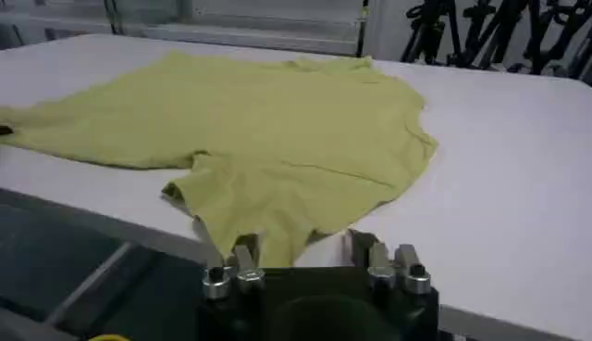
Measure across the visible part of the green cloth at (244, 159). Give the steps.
Actual size: about 37.3 cm
Opposite edges: (48, 153), (426, 166)
Size in the image = sqrt((426 - 48)^2 + (166 - 153)^2) = 378 px
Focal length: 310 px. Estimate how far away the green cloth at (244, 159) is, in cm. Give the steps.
Depth = focal length * actual size / size in the image = 310 * 37.3 / 378 = 30.6 cm
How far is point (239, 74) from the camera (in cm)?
48.8
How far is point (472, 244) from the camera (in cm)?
21.9
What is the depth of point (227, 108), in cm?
39.1
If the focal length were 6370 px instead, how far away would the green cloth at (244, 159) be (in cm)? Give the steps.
Depth = focal length * actual size / size in the image = 6370 * 37.3 / 378 = 628.6 cm
